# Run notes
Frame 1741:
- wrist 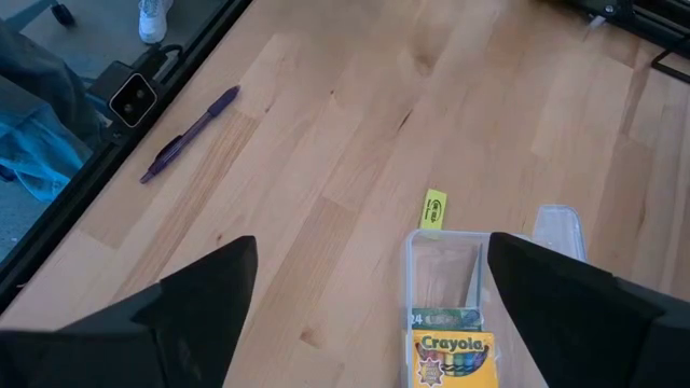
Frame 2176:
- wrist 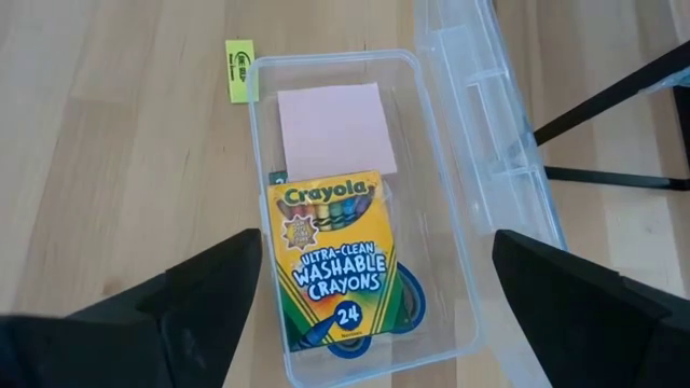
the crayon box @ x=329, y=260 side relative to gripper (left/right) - Left
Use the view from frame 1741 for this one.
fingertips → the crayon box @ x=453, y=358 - 9.1 in
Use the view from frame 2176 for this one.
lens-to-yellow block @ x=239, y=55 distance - 10.6 in
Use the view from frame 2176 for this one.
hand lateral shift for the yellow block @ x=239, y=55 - 3.5 in left
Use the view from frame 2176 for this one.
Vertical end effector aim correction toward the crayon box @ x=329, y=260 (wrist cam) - Down
